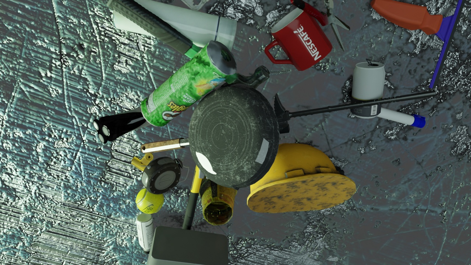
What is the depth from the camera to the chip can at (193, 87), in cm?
65.2
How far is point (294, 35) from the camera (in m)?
0.642
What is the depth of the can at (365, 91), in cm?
73.9
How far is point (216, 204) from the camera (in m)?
0.760
